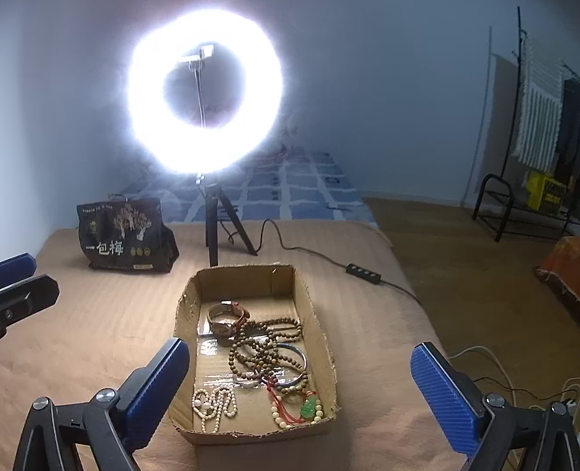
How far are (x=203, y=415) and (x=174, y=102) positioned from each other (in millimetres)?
485

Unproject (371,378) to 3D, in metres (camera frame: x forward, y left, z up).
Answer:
(0.311, -0.110, -0.190)

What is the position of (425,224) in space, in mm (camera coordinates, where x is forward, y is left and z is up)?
(1538, -853, 86)

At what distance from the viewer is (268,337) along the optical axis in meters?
0.358

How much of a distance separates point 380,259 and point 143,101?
580 millimetres

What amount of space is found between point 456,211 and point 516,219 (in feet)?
2.089

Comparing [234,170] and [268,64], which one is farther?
[234,170]

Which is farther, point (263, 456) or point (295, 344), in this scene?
point (295, 344)

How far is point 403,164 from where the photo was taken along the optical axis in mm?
1749

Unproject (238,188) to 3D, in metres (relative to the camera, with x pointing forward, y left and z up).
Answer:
(0.989, 0.193, 0.179)

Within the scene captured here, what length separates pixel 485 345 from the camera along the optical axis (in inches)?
27.92

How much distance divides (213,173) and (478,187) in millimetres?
2154

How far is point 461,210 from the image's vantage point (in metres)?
1.804

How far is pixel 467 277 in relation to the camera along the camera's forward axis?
3.487 ft

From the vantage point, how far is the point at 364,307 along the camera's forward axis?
1.421 ft

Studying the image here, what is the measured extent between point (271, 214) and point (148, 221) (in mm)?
383

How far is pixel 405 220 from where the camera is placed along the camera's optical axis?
1571mm

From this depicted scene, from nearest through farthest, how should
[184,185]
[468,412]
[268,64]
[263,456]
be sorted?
[468,412] < [263,456] < [268,64] < [184,185]

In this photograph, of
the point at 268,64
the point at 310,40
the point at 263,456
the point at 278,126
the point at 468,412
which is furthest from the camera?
the point at 310,40

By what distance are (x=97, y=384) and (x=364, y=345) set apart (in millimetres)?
405

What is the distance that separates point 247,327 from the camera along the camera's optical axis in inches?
14.55

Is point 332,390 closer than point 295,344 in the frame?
Yes

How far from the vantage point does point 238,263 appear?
0.548 metres
